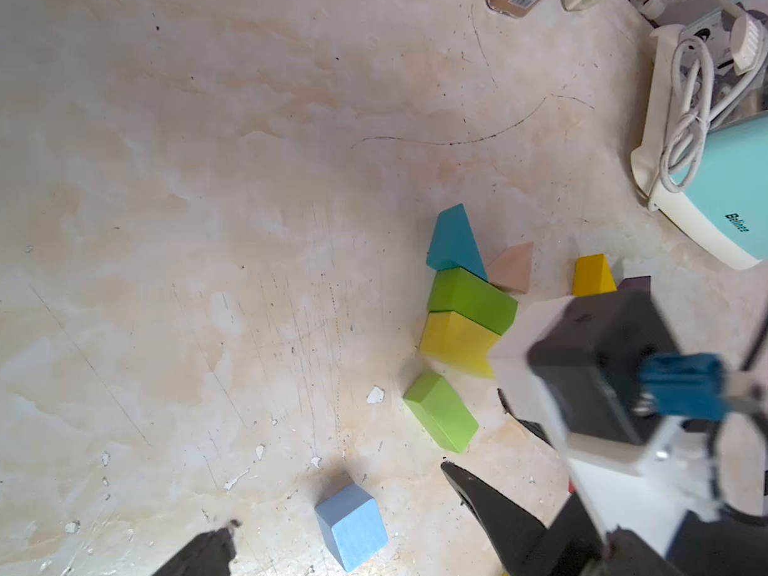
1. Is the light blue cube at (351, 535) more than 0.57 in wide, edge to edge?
Yes
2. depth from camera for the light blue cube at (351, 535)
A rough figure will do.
That's 24 cm.
